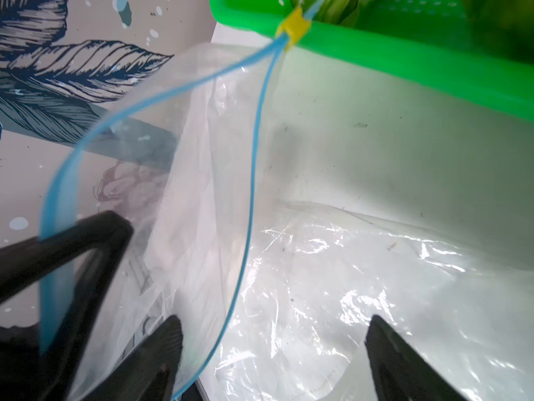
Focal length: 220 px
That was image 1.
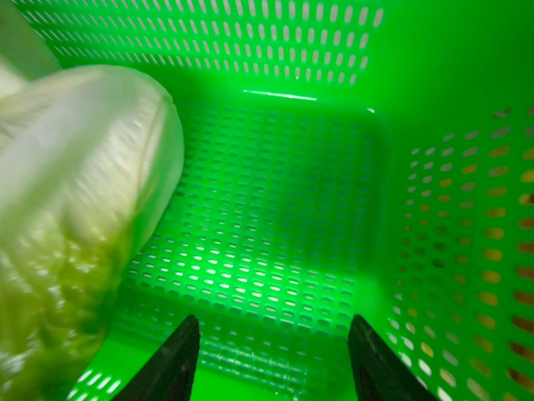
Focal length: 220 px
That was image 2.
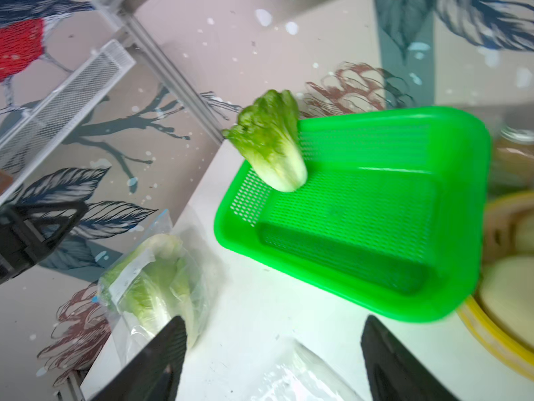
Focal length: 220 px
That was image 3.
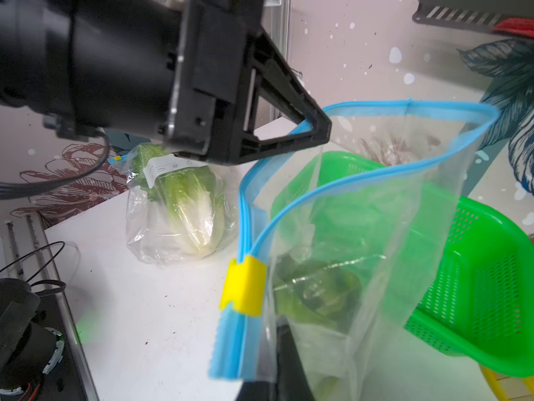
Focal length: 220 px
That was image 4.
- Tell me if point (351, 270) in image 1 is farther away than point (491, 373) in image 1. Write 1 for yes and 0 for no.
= 1
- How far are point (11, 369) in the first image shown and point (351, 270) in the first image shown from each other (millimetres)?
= 206
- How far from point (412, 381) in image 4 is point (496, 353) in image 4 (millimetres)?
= 106
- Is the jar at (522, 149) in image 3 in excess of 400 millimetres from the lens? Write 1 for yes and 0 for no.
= 0
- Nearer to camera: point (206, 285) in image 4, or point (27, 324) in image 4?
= point (27, 324) in image 4
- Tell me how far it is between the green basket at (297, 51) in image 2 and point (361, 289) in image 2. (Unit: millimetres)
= 149
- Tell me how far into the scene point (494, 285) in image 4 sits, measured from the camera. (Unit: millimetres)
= 341
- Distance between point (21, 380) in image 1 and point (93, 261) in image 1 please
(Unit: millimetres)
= 43
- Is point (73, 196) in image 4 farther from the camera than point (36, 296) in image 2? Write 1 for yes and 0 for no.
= 1
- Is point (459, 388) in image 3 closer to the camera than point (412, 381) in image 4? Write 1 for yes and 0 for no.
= 1
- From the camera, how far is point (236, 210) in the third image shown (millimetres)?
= 452
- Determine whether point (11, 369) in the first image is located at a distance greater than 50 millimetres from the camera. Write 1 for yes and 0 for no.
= 1
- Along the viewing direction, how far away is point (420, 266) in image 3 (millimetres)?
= 302
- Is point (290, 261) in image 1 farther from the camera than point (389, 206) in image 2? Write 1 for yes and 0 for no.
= 1
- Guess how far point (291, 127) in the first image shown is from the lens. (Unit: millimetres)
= 271
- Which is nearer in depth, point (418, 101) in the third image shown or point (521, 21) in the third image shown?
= point (521, 21) in the third image shown
